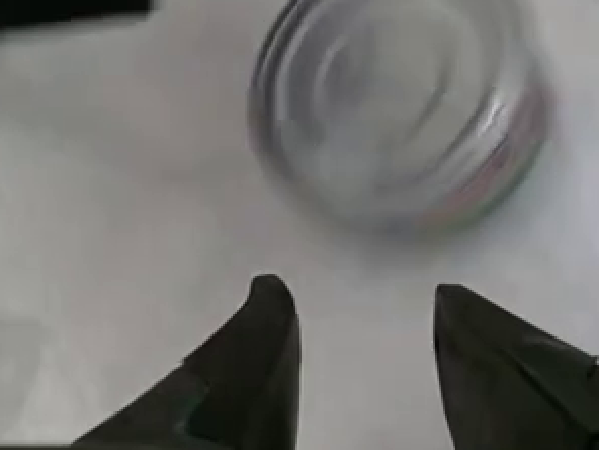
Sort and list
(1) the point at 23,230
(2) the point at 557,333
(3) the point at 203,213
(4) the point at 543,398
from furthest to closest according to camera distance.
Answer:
(1) the point at 23,230, (3) the point at 203,213, (2) the point at 557,333, (4) the point at 543,398

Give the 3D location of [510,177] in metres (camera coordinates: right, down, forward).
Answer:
(0.064, -0.015, 0.196)

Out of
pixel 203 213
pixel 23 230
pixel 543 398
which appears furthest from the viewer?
pixel 23 230

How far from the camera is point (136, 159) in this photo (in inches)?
10.84

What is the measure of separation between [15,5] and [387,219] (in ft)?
0.412

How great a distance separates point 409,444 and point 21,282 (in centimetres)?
19.1

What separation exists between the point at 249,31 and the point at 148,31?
0.187 ft

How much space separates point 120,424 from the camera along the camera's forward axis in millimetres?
62

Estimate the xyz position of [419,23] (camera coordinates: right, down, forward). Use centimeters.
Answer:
(4.2, -6.9, 22.0)

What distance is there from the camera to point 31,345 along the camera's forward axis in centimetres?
28.2

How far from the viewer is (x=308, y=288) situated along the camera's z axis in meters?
0.222

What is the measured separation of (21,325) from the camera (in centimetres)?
28.9

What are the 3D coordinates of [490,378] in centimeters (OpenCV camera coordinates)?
(2.3, 1.8, 7.9)

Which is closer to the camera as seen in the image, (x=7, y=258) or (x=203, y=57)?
(x=203, y=57)

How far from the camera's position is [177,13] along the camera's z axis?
283 millimetres

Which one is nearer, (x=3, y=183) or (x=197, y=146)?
(x=197, y=146)

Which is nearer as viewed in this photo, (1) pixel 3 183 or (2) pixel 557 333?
(2) pixel 557 333

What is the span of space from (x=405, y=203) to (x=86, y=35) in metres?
0.190

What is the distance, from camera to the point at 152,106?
10.93 inches

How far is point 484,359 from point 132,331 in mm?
198

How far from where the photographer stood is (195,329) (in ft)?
0.793

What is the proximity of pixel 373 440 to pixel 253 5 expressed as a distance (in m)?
0.172

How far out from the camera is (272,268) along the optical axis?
23.0 cm
